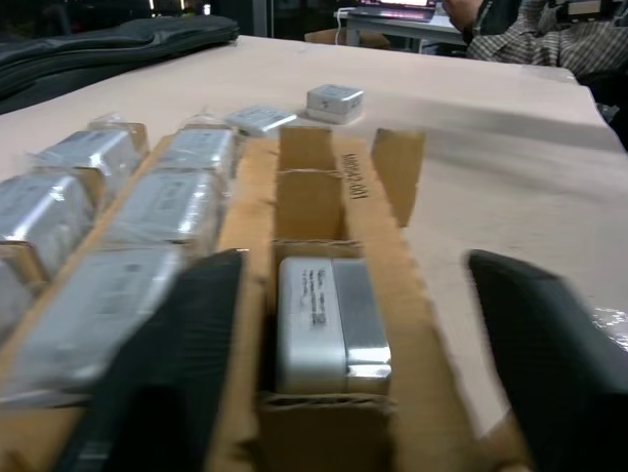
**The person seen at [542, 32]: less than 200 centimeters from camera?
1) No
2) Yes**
2) Yes

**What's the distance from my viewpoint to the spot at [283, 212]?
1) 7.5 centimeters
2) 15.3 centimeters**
2) 15.3 centimeters

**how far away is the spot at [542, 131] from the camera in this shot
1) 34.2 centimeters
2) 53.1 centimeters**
1) 34.2 centimeters

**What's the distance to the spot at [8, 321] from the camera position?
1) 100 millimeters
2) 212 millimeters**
1) 100 millimeters

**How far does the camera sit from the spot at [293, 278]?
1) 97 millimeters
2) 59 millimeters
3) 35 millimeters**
1) 97 millimeters

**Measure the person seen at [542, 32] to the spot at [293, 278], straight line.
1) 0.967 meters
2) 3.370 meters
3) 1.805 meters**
1) 0.967 meters

